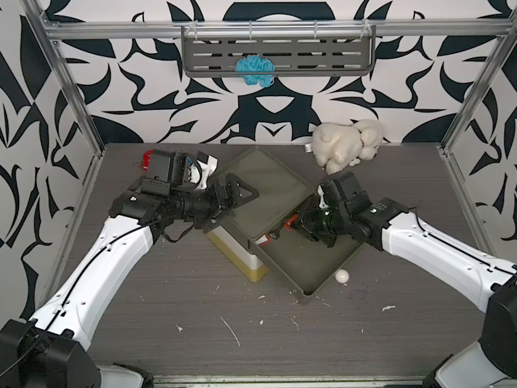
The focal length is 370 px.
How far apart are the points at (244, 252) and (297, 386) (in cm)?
30.1
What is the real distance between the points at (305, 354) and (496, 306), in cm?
48.6
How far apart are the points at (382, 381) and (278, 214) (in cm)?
42.4
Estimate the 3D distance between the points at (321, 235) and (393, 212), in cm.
18.1
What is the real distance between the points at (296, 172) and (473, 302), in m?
0.464
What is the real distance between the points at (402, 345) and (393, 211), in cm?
39.7
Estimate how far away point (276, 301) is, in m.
0.898
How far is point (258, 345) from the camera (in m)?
0.835
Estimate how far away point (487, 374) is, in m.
0.537
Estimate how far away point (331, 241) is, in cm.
77.8
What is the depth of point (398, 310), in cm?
88.7
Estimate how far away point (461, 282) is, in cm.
50.3
